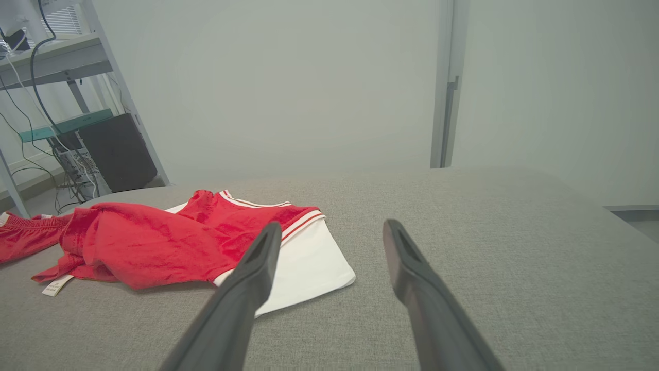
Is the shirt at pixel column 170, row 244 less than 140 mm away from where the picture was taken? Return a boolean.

false

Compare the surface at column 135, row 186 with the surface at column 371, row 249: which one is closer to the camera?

surface at column 371, row 249

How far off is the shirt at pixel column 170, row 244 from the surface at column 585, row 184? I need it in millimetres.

1100

